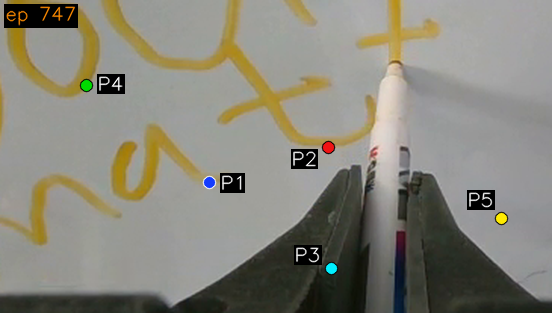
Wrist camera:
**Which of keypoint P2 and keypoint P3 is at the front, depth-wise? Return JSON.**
{"estimate": "keypoint P3"}

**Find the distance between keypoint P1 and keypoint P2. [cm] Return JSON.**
{"estimate_cm": 3.8}

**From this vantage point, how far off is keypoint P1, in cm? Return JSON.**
{"estimate_cm": 21.1}

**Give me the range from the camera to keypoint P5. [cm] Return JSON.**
{"estimate_cm": 22.2}

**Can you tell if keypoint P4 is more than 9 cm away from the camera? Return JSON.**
{"estimate": true}

